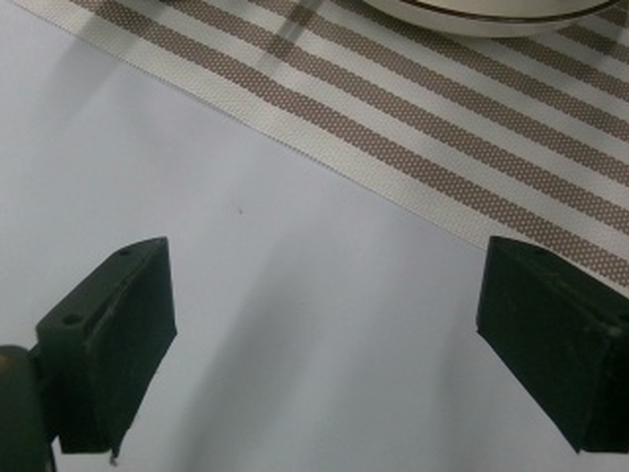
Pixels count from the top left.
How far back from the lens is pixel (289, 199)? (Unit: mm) 170
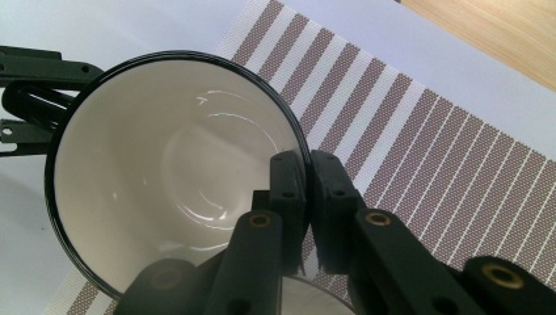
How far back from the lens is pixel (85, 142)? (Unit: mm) 86
